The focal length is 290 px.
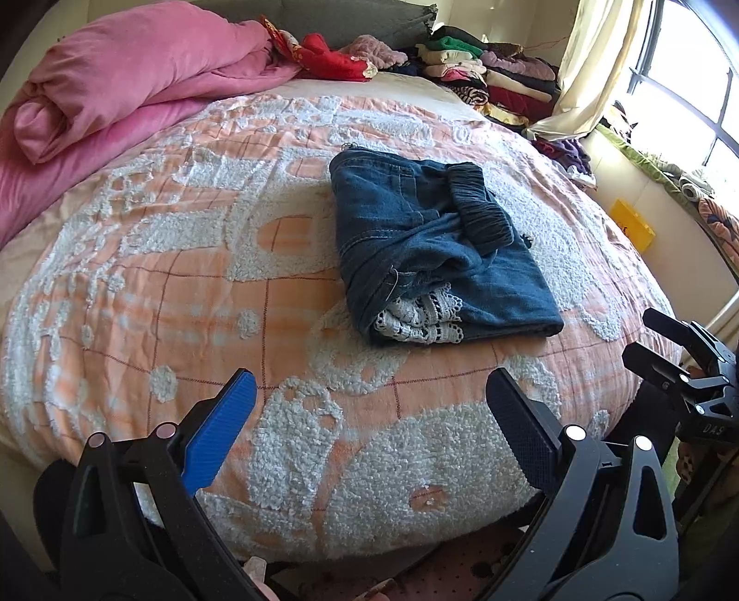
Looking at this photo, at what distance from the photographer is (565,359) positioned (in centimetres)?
20.1

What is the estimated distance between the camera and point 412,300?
17.0cm

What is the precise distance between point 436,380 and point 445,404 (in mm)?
17

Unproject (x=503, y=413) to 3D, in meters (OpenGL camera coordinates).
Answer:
(0.048, -0.040, -0.088)

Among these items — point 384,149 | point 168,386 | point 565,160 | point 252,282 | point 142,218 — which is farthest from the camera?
point 565,160

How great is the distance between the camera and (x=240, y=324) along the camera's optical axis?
0.545 ft

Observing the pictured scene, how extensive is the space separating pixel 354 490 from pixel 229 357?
107 mm

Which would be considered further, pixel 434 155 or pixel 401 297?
pixel 434 155

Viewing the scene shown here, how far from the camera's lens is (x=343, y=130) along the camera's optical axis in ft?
1.204

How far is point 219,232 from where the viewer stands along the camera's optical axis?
0.695 feet

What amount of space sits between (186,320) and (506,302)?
0.730 feet

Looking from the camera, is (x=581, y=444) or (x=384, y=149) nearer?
(x=581, y=444)

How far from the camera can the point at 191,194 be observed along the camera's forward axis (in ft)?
0.793

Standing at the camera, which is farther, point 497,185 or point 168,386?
point 497,185

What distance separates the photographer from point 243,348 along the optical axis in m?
0.159

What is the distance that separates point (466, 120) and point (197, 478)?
33.39 inches

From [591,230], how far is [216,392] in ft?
1.715

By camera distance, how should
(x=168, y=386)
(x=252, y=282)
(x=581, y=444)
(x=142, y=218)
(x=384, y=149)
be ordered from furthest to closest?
(x=384, y=149)
(x=142, y=218)
(x=252, y=282)
(x=168, y=386)
(x=581, y=444)

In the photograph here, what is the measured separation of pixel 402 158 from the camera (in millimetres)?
234

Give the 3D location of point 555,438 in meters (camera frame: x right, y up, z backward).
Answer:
(0.052, -0.039, -0.061)

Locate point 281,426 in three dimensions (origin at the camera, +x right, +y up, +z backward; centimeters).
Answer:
(-4.9, -7.1, -14.3)

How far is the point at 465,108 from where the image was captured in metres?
0.847

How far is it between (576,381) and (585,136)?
1.921 m
